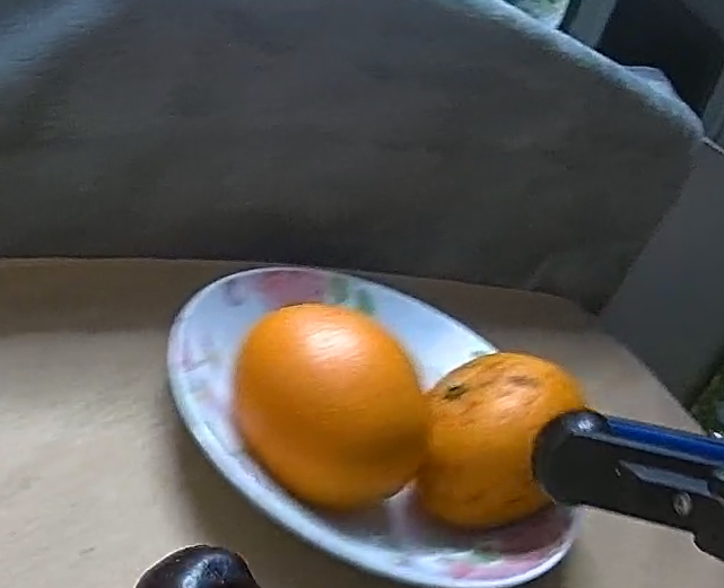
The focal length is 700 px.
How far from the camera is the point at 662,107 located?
1.500ft

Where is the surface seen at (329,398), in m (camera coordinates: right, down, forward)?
(-0.010, 0.033, 0.216)

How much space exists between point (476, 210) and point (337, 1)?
0.166m

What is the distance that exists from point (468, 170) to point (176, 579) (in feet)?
1.059

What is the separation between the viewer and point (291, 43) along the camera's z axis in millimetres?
286

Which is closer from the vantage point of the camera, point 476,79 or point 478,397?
point 478,397

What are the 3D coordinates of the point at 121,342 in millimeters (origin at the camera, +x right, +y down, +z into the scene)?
(-99, 19, 274)

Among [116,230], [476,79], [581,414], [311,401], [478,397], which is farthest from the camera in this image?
[476,79]

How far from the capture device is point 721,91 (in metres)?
1.819

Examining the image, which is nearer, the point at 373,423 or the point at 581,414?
the point at 581,414

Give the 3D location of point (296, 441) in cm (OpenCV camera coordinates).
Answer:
(-2.1, 4.7, 21.7)

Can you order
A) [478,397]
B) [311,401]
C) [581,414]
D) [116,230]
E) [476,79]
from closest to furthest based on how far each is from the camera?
[581,414], [311,401], [478,397], [116,230], [476,79]

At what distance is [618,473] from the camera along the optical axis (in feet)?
0.545

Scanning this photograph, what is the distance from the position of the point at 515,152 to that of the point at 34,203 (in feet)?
0.887

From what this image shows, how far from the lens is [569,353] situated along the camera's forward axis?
45.6 cm

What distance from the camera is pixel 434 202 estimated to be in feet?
1.287

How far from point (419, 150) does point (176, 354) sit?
18.6cm

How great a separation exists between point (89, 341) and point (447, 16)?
0.754ft

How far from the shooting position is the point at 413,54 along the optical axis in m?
0.327

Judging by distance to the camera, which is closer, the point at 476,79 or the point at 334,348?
the point at 334,348

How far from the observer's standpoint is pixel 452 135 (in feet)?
1.215

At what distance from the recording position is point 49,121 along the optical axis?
0.776 feet

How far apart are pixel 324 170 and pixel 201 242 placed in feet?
0.229
